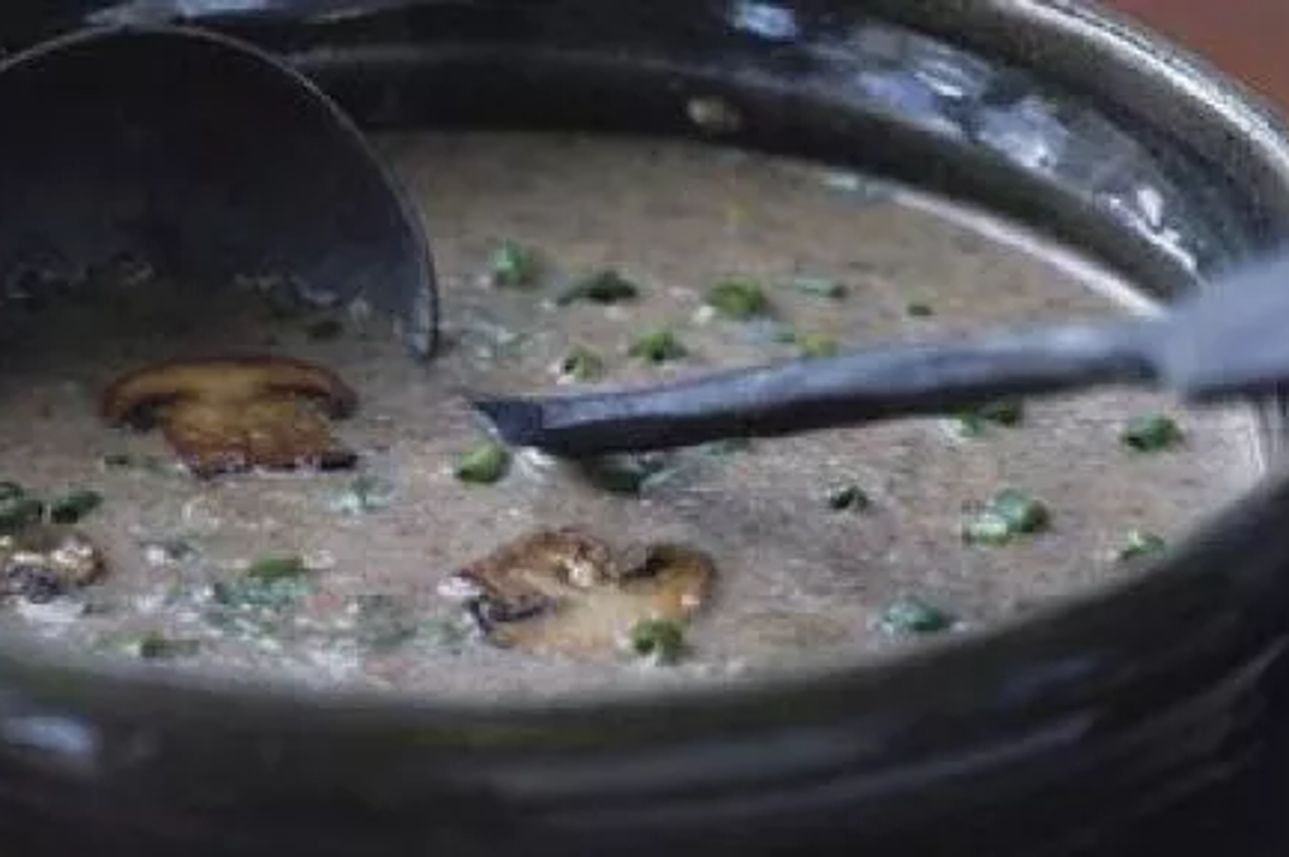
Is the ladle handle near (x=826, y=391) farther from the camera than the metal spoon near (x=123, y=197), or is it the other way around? the metal spoon
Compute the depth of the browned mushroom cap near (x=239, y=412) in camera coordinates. 0.646 m
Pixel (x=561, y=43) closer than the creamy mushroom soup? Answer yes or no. no
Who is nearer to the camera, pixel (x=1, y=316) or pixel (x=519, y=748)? pixel (x=519, y=748)
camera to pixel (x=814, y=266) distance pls 0.698 m
